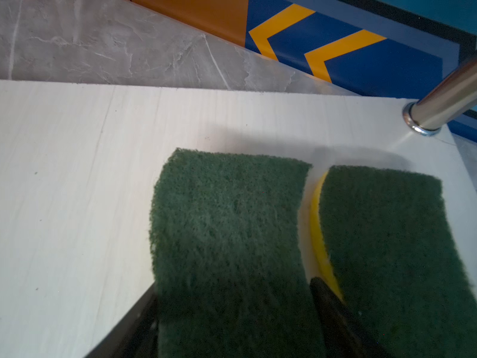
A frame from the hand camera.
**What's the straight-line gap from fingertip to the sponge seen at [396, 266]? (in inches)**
Something like 3.0 inches.

